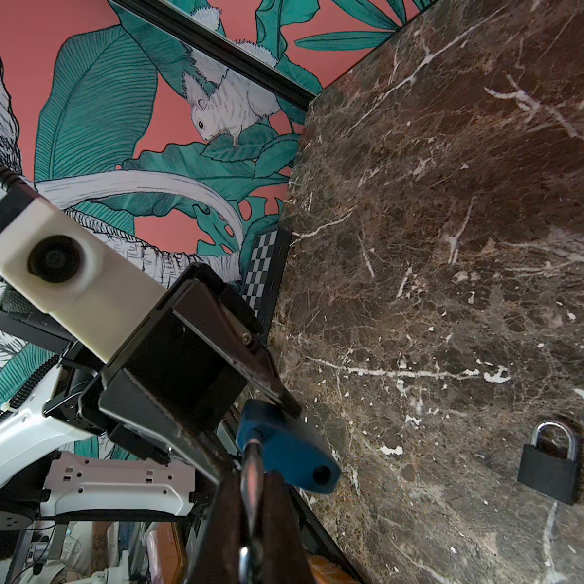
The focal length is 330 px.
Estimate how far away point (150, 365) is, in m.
0.169
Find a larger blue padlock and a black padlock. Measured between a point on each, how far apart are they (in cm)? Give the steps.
Larger blue padlock: at (297, 453), depth ≈ 11.9 cm
Black padlock: at (547, 473), depth ≈ 23.7 cm
Gap in the image plane ≈ 21.0 cm
Depth gap = 23.7 - 11.9 = 11.8 cm
Distance = sqrt(gap in the image plane^2 + depth gap^2) = sqrt(21.0^2 + 11.8^2) = 24.1 cm
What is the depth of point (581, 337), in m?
0.246
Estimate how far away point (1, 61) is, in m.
0.608
